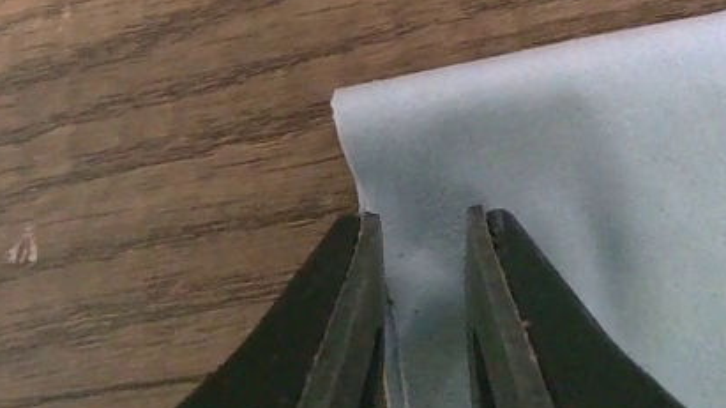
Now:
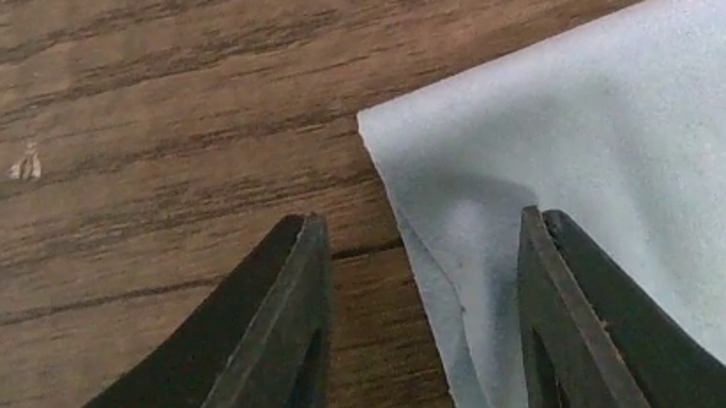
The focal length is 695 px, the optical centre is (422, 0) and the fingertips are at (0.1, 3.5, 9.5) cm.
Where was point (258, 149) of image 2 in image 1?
[249, 242]
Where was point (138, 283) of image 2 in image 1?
[125, 376]
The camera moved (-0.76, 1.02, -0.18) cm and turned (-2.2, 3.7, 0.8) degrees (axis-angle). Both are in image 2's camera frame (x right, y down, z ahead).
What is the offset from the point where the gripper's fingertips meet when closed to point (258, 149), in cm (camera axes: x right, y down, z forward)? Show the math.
Match in image 1: (249, 242)
Lens distortion: small
Corrected for the turn = (249, 242) rotated by (2.2, -3.7, -0.8) degrees = (206, 219)
Disparity in y = 219 - 149 = 70 px
Pixels from centre = 219 - 0 = 219 px
Depth = (focal length × move down - pixels from centre × move ahead) / disparity = (695 × 1.02 - 219 × (-0.18)) / 70 = (708.9 - (-39.42)) / 70 = 748.32 / 70 = 10.7 cm
Right of the camera = (x - centre x) × depth / focal length = (258 - 422) × 10.7 / 695 = -2.5 cm
Down from the camera = (y - centre y) × depth / focal length = (149 - 0) × 10.7 / 695 = 2.3 cm
Offset = (right, down, depth) - fingertips = (-2.5, 2.3, 10.7) - (0.1, 3.5, 9.5) = (-2.6, -1.2, 1.2) cm
Would closing now pinch that exact spot? no
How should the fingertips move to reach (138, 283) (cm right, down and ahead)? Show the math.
Match in image 1: (125, 376)
Lens distortion: small
Corrected for the turn = (125, 376) rotated by (2.2, -3.7, -0.8) degrees = (82, 357)
Disparity in y = 357 - 283 = 74 px
Pixels from centre = 357 - 0 = 357 px
Depth = (focal length × move down - pixels from centre × move ahead) / disparity = (695 × 1.02 - 357 × (-0.18)) / 74 = (708.9 - (-64.26)) / 74 = 773.16 / 74 = 10.4 cm
Right of the camera = (x - centre x) × depth / focal length = (138 - 422) × 10.4 / 695 = -4.2 cm
Down from the camera = (y - centre y) × depth / focal length = (283 - 0) × 10.4 / 695 = 4.2 cm
Offset = (right, down, depth) - fingertips = (-4.2, 4.2, 10.4) - (0.1, 3.5, 9.5) = (-4.3, 0.7, 0.9) cm
Would closing now pinch that exact spot? maybe
